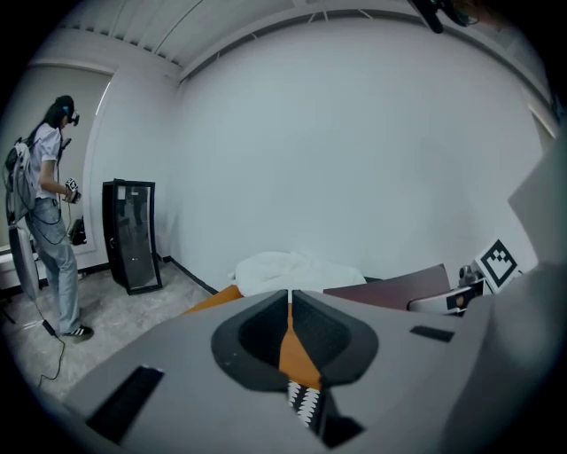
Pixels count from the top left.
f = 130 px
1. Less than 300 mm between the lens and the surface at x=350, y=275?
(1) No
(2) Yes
(1)
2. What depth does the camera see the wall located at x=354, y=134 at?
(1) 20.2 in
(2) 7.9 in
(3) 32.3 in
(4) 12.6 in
(1)
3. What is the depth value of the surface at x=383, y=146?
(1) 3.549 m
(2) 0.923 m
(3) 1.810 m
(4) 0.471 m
(4)
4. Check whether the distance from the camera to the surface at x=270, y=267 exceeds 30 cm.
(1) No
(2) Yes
(2)
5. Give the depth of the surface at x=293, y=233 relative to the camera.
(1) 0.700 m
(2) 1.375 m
(1)
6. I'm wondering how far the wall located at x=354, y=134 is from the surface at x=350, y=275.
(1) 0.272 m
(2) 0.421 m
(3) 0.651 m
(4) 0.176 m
(3)
